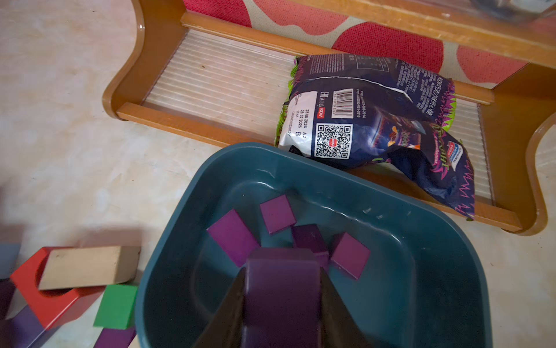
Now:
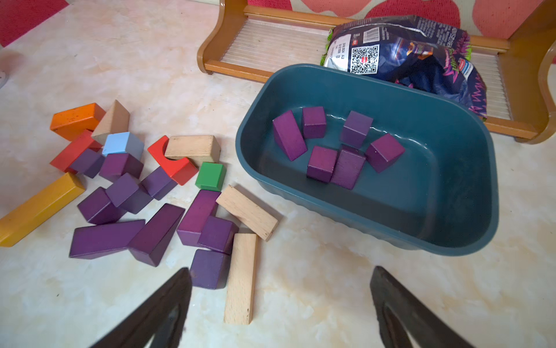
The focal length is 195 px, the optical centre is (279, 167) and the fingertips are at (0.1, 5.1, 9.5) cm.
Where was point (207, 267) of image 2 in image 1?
out of view
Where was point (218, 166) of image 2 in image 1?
[130, 292]
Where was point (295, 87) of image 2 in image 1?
[242, 164]
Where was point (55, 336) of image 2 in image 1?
out of view
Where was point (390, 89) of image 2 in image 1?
[366, 189]
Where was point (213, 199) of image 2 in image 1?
[124, 344]
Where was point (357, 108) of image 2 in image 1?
[323, 193]
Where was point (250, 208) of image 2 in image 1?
out of view
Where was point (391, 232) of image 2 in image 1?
out of view
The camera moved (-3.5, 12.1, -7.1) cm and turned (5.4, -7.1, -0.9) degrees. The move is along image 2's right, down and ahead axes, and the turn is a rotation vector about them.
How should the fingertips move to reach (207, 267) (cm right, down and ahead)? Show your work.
Same point in image 1: out of view, so can't triangulate
Depth ≈ 18.6 cm
Right of the camera ≈ -6.9 cm
Down from the camera ≈ 8.9 cm
Offset = (right, down, depth) − fingertips = (-6.9, 8.9, 18.6) − (0.1, 5.1, 9.5) = (-7.0, 3.8, 9.1) cm
Between the fingers? no
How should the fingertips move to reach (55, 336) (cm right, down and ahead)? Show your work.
Same point in image 1: out of view, so can't triangulate
Depth ≈ 19.2 cm
Right of the camera ≈ -22.0 cm
Down from the camera ≈ 15.5 cm
Offset = (right, down, depth) − fingertips = (-22.0, 15.5, 19.2) − (0.1, 5.1, 9.5) = (-22.1, 10.4, 9.7) cm
Between the fingers? no
